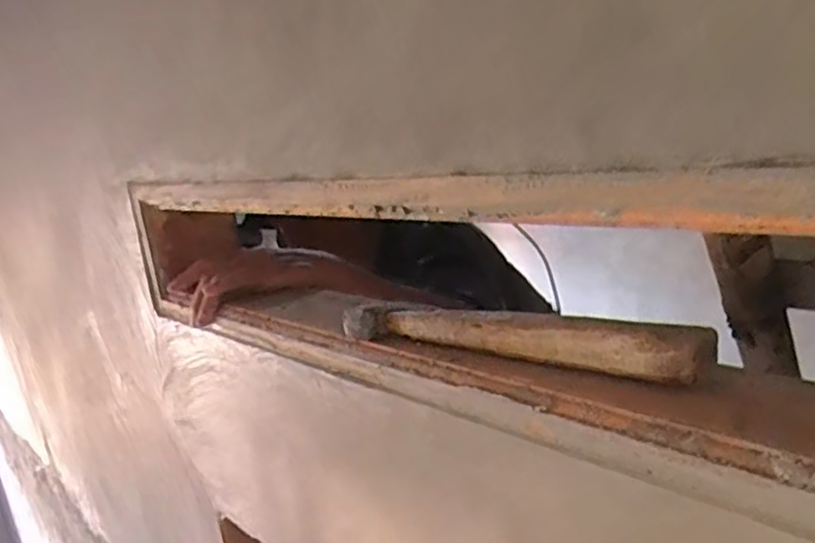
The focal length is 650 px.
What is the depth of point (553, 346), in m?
0.403
